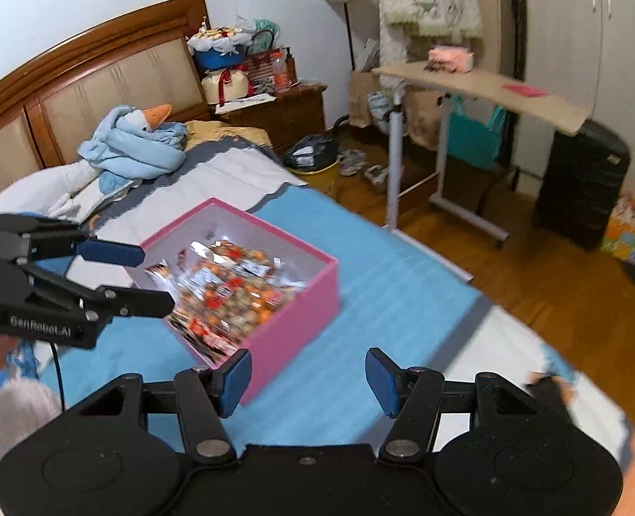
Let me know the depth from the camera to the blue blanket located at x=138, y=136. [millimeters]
848 millimeters from the camera.
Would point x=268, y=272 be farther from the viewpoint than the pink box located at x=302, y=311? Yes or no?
Yes.
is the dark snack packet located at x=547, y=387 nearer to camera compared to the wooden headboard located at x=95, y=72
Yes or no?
Yes.
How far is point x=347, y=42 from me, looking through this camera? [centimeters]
155.4 centimeters, roughly.
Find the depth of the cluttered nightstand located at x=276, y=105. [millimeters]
Close to 1174 millimeters.
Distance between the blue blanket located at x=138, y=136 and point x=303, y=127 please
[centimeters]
Roughly 69.7 centimeters.
